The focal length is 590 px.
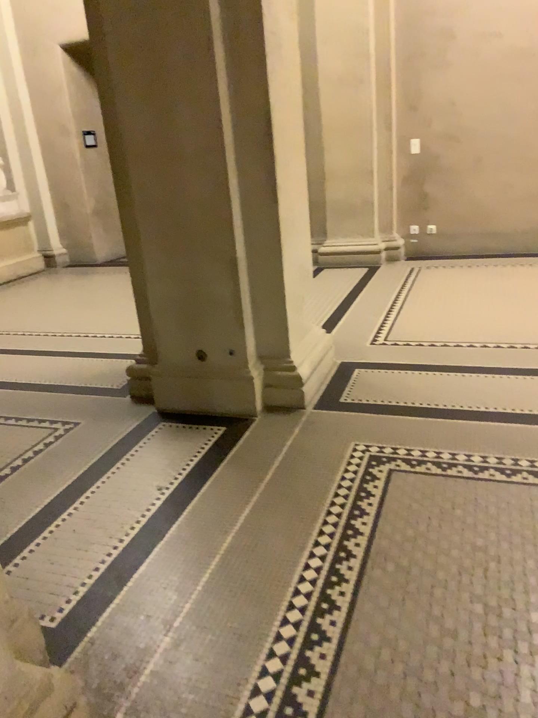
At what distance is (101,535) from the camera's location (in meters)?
2.26

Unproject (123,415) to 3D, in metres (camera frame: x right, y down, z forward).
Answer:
(-0.81, 0.36, 3.33)

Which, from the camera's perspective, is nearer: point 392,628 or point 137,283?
point 392,628

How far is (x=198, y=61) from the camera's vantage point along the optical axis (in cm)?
264

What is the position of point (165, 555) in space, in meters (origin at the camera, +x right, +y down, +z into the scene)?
(-0.37, 0.73, 2.12)

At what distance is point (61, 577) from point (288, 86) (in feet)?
8.08

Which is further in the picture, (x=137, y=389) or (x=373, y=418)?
(x=137, y=389)

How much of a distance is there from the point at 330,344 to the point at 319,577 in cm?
194

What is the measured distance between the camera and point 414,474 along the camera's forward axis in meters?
2.47

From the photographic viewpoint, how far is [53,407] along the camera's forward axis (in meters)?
3.54

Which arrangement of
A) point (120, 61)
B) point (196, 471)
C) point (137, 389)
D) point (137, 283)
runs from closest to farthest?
point (196, 471) → point (120, 61) → point (137, 283) → point (137, 389)

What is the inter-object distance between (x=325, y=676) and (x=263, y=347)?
5.97ft

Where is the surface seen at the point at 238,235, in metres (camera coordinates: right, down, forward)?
(-0.15, -0.58, 2.97)

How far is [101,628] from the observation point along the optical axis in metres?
1.82

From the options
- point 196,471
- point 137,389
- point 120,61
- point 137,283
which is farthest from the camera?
point 137,389

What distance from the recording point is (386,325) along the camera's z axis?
4.32m

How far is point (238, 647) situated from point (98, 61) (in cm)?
281

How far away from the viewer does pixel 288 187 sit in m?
3.05

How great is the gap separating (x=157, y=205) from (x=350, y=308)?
224 centimetres

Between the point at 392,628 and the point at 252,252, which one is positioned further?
the point at 252,252

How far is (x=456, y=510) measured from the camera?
7.25ft

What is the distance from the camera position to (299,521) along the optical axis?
2238mm

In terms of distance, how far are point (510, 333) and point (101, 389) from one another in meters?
2.68
